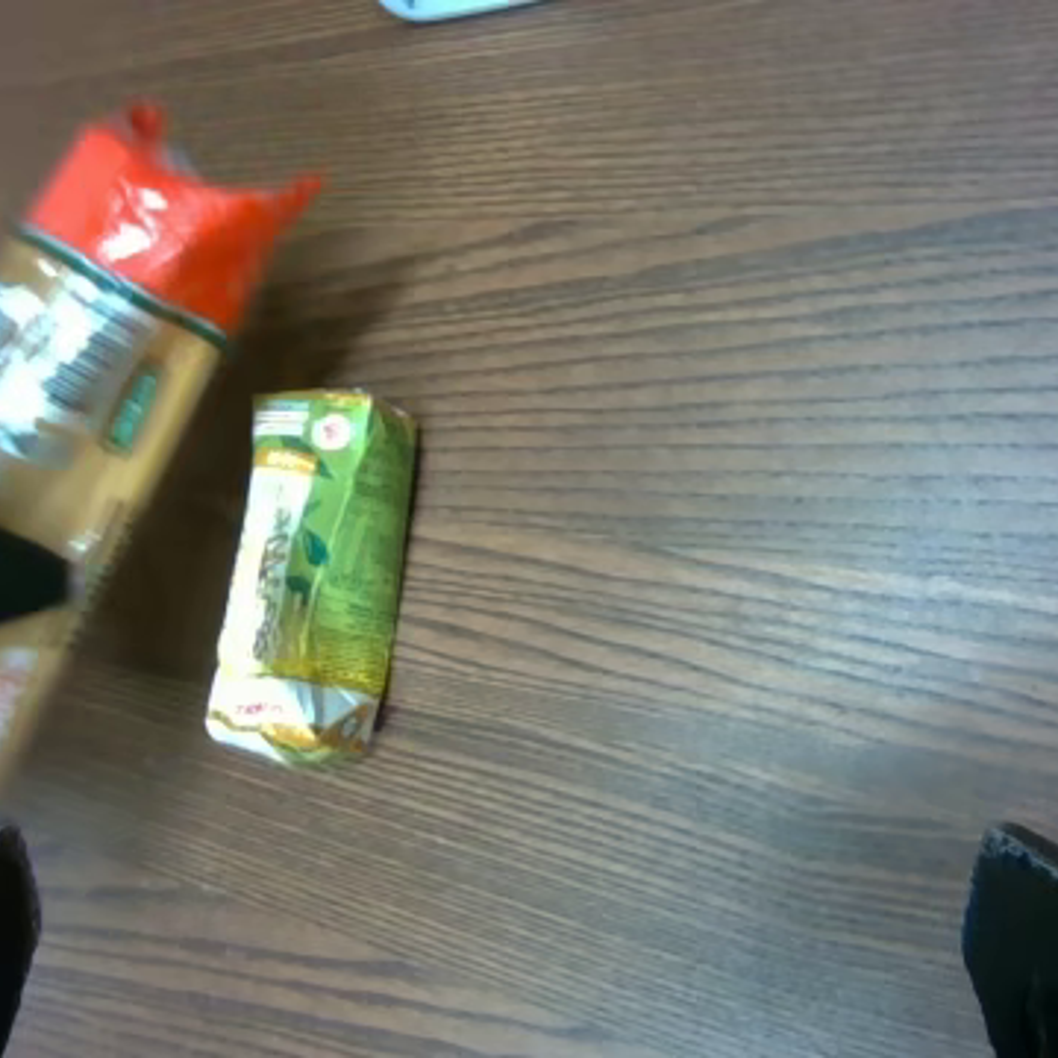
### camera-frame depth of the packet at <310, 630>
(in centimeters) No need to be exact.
~34 centimeters.

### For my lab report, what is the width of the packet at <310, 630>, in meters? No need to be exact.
~0.06 meters.

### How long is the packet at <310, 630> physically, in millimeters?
~135 millimeters.

